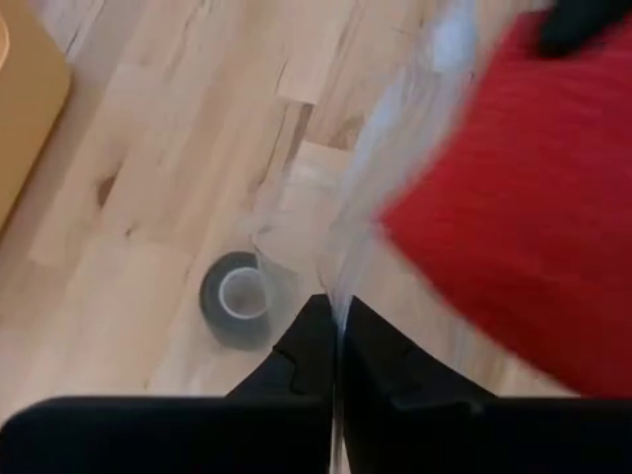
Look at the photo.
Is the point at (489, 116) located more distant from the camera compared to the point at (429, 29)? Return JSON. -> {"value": false}
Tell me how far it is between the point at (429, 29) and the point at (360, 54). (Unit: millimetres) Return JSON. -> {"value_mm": 57}
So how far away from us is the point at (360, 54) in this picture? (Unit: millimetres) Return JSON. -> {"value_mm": 338}
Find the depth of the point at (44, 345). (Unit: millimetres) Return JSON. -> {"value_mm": 295}
